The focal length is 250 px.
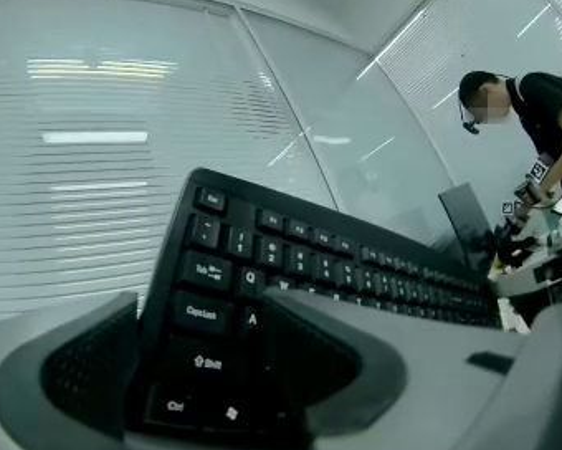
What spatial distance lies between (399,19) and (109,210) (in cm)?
215.7

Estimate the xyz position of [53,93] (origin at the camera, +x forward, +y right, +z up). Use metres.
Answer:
(0.365, -0.520, 0.299)

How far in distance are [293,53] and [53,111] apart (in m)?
1.04

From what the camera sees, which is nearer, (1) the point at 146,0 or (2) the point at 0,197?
(2) the point at 0,197

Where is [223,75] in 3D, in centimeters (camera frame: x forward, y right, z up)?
(72.1, -16.7, 49.8)

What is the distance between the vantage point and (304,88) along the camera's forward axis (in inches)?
36.83

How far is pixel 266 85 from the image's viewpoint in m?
0.83

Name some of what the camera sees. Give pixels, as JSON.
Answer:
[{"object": "keyboard", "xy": [222, 330]}]

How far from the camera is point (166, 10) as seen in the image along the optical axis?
0.69 m

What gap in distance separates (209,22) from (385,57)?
4.687ft

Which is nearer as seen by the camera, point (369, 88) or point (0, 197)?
point (0, 197)

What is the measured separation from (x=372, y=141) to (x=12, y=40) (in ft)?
4.54

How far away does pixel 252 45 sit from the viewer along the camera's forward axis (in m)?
0.88

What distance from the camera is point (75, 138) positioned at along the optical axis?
38.3 cm

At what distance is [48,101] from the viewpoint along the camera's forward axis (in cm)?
35.4

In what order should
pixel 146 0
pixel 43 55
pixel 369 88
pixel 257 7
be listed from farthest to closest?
pixel 369 88, pixel 257 7, pixel 146 0, pixel 43 55

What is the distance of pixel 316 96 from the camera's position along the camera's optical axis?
0.96 meters

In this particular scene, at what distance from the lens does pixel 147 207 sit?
1.478 ft
